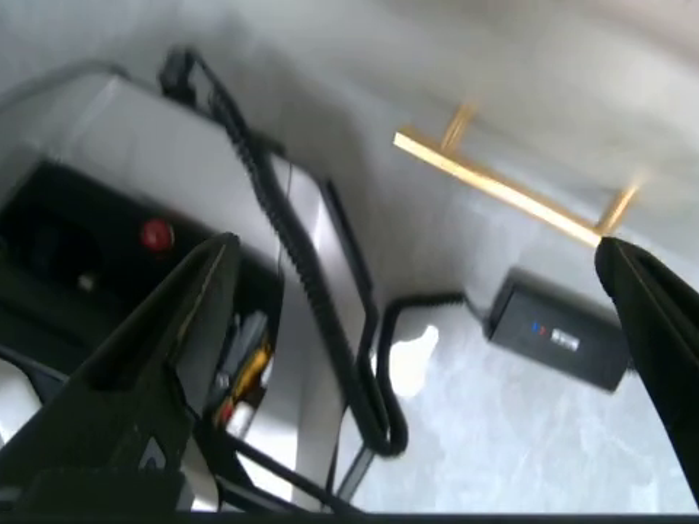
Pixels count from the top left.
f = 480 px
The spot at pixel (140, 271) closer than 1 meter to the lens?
yes
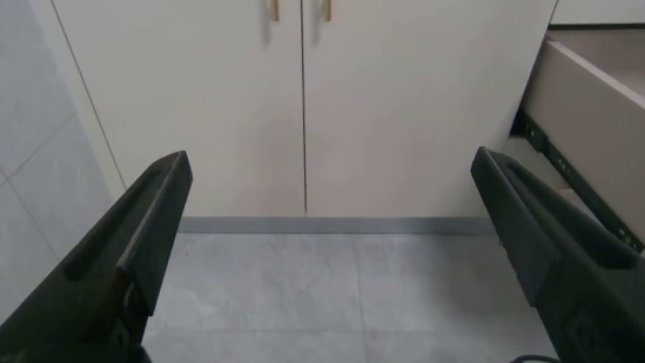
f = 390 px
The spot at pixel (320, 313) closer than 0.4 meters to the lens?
no
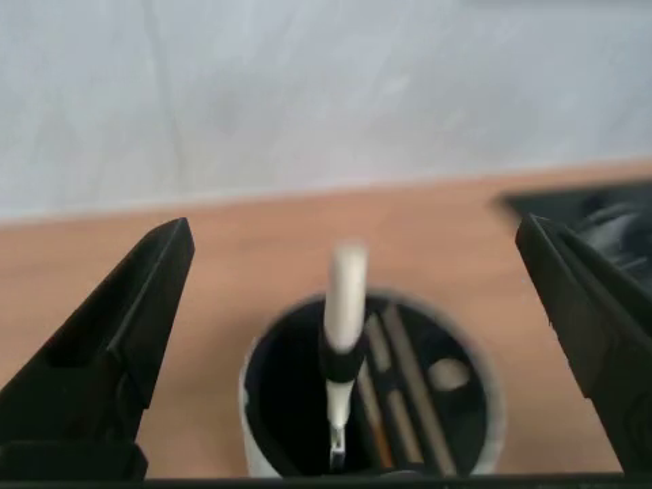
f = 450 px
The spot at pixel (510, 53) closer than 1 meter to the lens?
yes
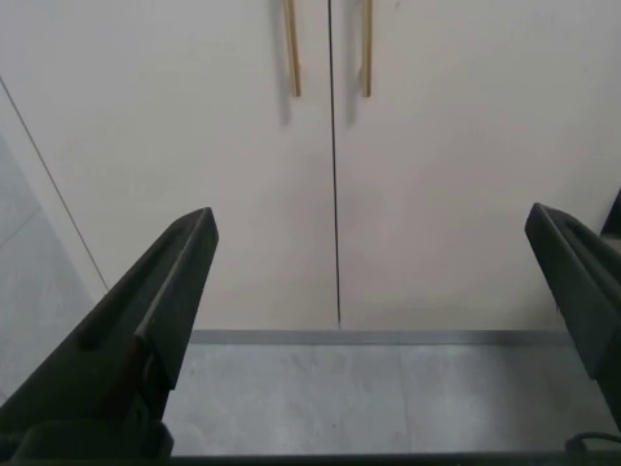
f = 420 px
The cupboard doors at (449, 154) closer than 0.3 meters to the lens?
no
